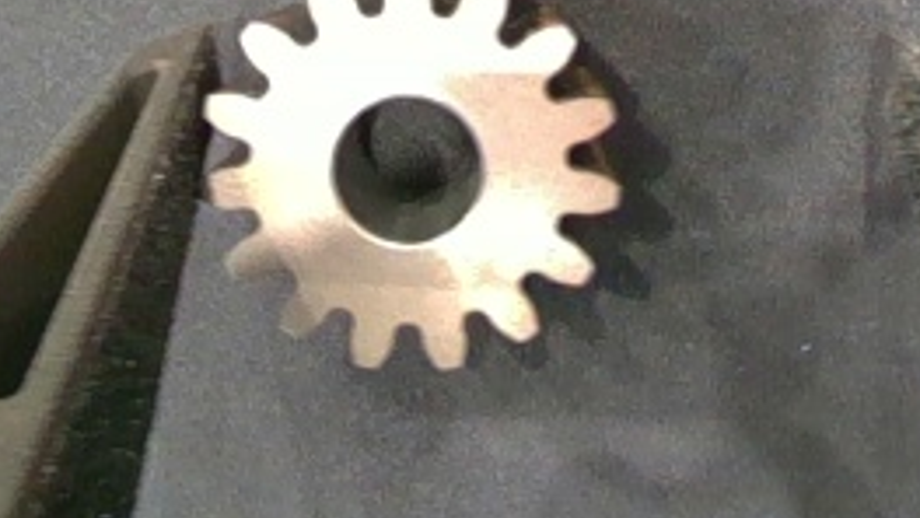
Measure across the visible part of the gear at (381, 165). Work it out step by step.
Physical size ≈ 3.6 cm
Edges: (214, 173), (567, 158)
Size in pixels = sqrt((567 - 214)^2 + (173 - 158)^2) = 353 px
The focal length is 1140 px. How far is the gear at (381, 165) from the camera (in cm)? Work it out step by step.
Depth = focal length * physical size / size in pixels = 1140 * 3.6 / 353 = 11.6 cm
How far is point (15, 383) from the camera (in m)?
0.09
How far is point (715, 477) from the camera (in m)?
0.14
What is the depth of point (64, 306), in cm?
8.3
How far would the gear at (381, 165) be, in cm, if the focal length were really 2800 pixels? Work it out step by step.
Depth = focal length * physical size / size in pixels = 2800 * 3.6 / 353 = 28.6 cm
